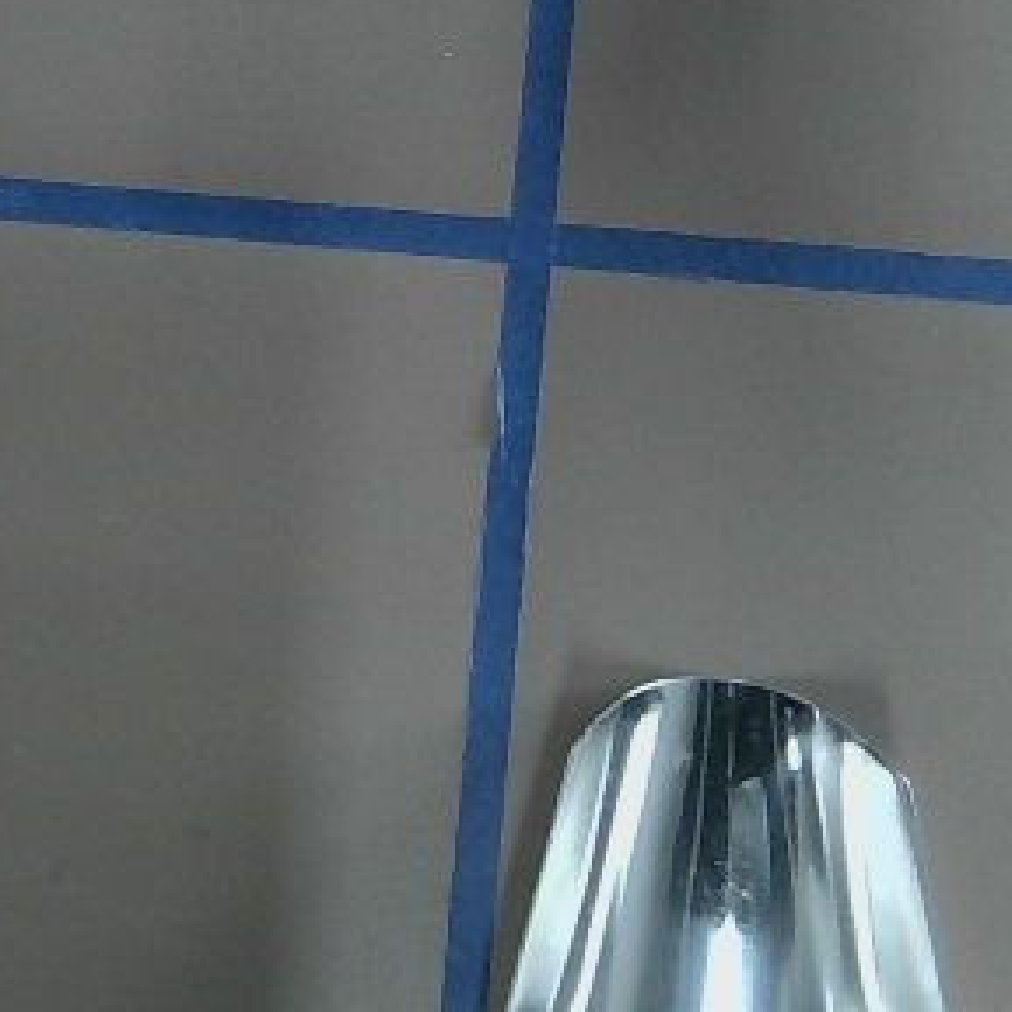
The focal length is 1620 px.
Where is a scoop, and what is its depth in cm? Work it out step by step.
Pixel: (726, 985)
Opposite edges: (530, 915), (926, 915)
Span in the image = 926 − 530 = 396 px
True span ≈ 8.2 cm
Distance from the camera = focal length × true span ÷ span in the image = 1620 × 8.2 ÷ 396 = 33.5 cm
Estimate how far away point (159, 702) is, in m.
0.36
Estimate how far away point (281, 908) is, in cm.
35.8
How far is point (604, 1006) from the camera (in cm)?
33.5
